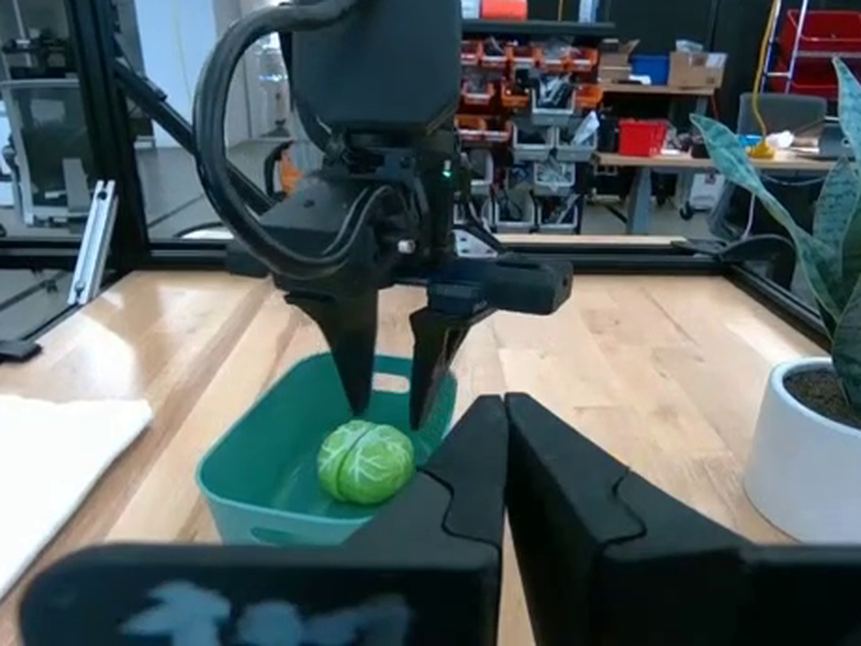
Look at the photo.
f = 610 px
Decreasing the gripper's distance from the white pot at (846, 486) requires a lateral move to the right.
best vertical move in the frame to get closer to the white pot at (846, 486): down
